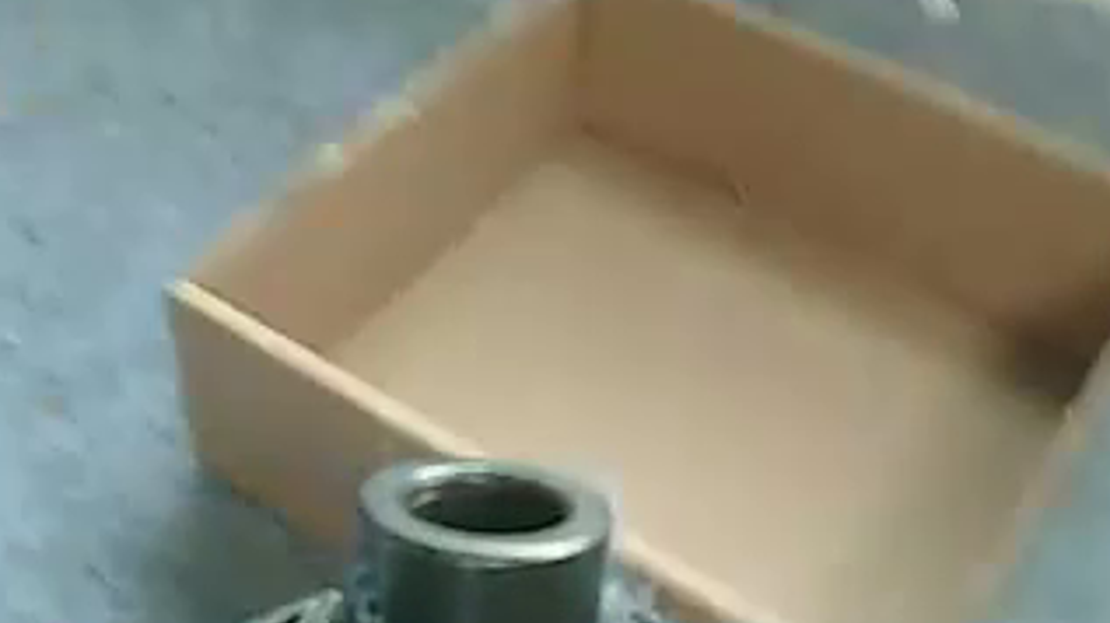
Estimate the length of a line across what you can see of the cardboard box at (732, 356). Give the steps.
True size ≈ 17.2 cm
Edges: (304, 174), (1042, 488)
Size in pixels = √((1042 - 304)² + (488 - 174)²) = 802 px
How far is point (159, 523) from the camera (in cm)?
32.2
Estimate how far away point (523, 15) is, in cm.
36.9
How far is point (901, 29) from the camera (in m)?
0.462
